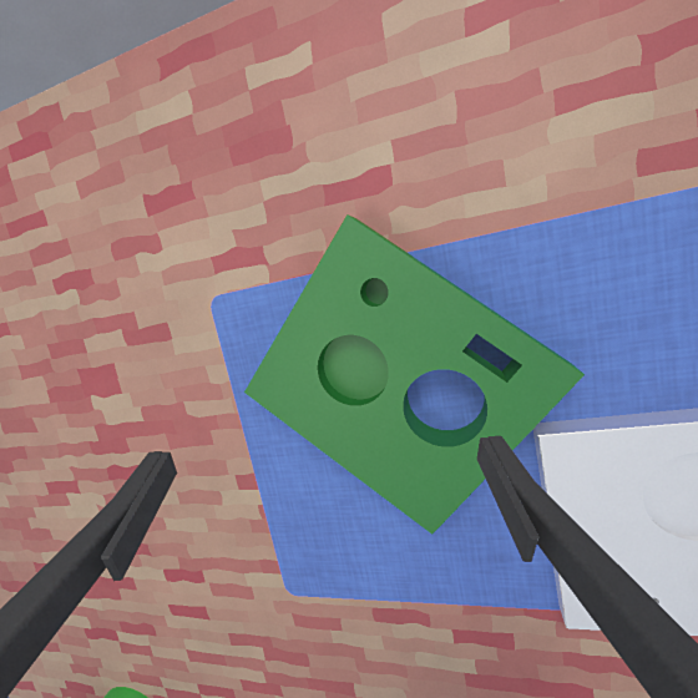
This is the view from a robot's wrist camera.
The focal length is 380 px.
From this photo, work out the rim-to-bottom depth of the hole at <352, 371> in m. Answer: 0.012 m
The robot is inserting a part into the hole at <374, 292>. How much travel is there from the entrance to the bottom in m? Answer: 0.015 m
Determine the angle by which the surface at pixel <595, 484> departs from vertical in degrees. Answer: 90 degrees
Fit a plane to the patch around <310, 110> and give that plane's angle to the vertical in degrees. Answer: 90 degrees
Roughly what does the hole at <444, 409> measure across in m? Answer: 0.048 m
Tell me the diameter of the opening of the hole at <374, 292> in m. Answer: 0.016 m
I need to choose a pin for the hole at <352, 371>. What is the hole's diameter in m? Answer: 0.045 m
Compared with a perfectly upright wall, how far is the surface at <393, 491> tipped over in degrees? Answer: 90 degrees
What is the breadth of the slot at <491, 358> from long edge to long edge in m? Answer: 0.013 m
